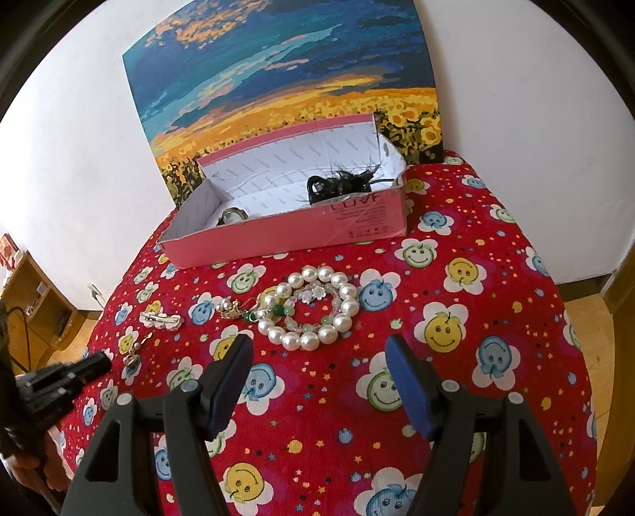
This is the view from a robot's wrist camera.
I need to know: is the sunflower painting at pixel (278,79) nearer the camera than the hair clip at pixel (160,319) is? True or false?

False.

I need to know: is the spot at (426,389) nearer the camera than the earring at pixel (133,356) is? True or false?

True.

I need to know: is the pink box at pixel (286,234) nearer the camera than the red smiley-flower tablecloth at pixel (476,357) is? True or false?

False.

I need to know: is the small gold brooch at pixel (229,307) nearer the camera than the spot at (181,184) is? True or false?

True.

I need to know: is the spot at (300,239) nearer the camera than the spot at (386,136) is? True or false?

True.

